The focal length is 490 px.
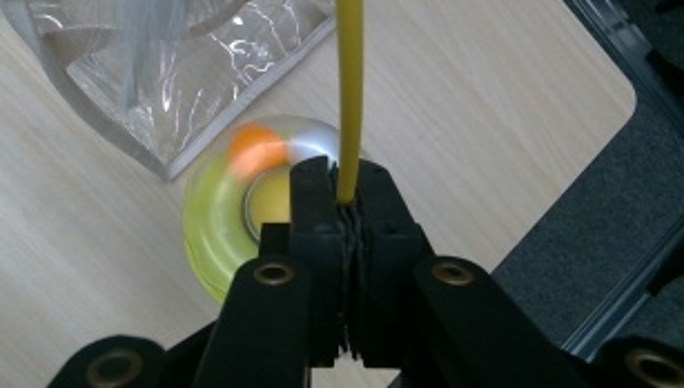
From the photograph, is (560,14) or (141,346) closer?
(141,346)

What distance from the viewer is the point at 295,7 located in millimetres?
381

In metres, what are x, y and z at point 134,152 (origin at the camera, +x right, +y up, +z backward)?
(-0.133, 0.026, -0.298)

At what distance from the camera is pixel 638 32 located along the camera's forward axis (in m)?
1.215

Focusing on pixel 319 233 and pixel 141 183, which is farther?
pixel 141 183

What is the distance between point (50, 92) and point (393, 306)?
0.351 m

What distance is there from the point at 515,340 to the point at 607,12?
136.0 cm

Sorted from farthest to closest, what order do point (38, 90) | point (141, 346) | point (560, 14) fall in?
point (560, 14)
point (38, 90)
point (141, 346)

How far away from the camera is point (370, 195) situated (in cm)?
9.8

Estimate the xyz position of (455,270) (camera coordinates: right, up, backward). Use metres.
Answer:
(0.017, -0.012, -0.078)

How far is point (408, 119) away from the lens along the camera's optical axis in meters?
0.410

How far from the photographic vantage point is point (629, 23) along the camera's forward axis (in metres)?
1.208

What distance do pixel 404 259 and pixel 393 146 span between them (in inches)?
12.96

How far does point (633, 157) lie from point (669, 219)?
17.7 cm

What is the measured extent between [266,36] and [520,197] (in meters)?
0.256

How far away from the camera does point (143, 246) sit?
357 mm

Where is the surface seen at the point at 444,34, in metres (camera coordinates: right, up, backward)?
(0.087, 0.137, -0.417)

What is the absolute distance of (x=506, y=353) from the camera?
0.060 metres

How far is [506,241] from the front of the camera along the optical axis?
43.5cm

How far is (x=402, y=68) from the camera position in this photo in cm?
40.8

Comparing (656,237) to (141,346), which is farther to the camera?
(656,237)

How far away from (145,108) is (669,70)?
1271 millimetres

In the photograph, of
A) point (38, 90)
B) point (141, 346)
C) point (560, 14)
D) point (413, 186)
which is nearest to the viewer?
point (141, 346)
